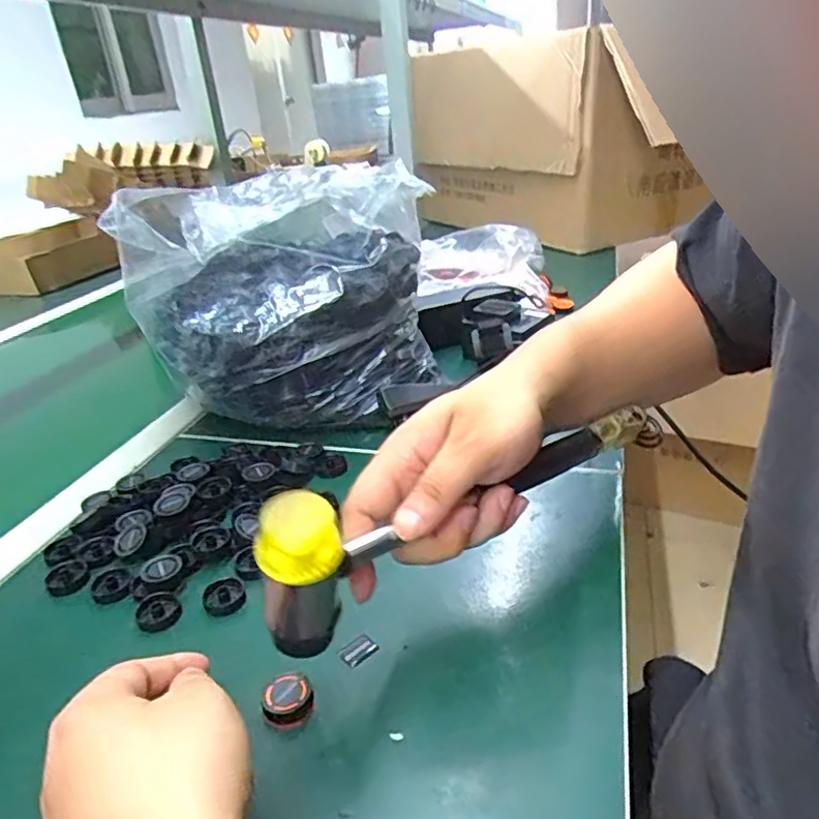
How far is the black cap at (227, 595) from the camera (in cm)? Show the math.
Opposite edges: (202, 597), (246, 597)
Real size ≈ 2.7 cm
Size in the image = 246 - 202 = 44 px
Focal length ≈ 630 px
Distance from the camera = focal length · real size / size in the image = 630 · 2.7 / 44 = 38.7 cm
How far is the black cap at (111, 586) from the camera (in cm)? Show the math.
Opposite edges: (90, 586), (131, 586)
Real size ≈ 2.6 cm
Size in the image = 131 - 90 = 41 px
Distance from the camera = focal length · real size / size in the image = 630 · 2.6 / 41 = 40.0 cm
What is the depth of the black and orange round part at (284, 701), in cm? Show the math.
Opposite edges: (287, 673), (287, 730)
Real size ≈ 2.8 cm
Size in the image = 730 - 673 = 57 px
Distance from the camera = focal length · real size / size in the image = 630 · 2.8 / 57 = 30.9 cm
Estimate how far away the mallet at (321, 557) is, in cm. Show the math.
Opposite edges: (279, 649), (637, 407)
Real size ≈ 22.4 cm
Size in the image = √((637 - 279)² + (649 - 407)²) = 432 px
Distance from the camera = focal length · real size / size in the image = 630 · 22.4 / 432 = 32.7 cm
